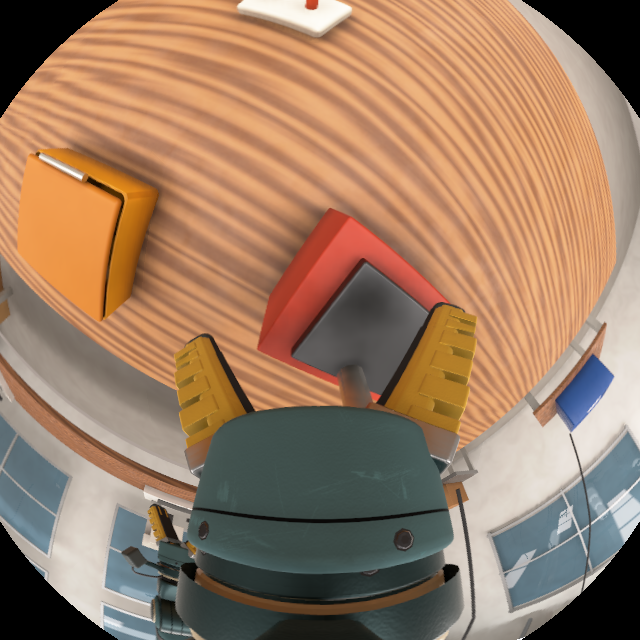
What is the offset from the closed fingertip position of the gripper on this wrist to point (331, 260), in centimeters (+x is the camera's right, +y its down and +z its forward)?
(0.6, -4.6, 1.1)

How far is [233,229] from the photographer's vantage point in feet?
0.637

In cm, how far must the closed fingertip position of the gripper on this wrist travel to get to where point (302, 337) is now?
3.3

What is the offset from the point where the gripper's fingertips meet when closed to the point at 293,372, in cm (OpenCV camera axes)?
(-3.6, 5.8, 17.6)

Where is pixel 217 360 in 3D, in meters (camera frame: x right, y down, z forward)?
(-0.046, 0.018, 0.094)

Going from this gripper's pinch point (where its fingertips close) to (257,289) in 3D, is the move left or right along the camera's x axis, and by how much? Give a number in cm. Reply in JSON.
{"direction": "left", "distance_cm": 6.6}

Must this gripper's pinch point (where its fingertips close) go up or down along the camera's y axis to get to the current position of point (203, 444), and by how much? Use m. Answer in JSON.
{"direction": "down", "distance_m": 0.025}

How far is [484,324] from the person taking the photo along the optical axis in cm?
28.5

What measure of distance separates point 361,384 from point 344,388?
0.45 inches

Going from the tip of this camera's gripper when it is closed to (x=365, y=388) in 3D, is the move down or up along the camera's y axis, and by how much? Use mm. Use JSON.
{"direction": "down", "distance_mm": 32}

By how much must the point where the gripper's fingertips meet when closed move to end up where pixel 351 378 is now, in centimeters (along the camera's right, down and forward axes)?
(2.0, 2.7, 2.8)

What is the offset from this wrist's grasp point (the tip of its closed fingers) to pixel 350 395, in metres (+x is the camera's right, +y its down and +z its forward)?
(0.018, 0.035, 0.017)

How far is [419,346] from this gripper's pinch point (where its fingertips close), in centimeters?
5.3

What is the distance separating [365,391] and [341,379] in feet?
0.067

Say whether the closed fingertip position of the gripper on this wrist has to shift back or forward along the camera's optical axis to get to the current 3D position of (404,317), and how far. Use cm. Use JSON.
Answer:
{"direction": "forward", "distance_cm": 2.4}

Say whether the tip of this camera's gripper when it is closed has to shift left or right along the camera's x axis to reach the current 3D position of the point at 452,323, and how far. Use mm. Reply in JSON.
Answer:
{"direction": "right", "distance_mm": 55}

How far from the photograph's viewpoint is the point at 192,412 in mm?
66

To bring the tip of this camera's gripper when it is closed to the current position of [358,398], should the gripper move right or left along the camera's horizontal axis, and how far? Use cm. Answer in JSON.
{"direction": "right", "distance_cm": 2.3}

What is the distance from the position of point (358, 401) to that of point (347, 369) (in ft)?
0.095

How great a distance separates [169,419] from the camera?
1.544 m
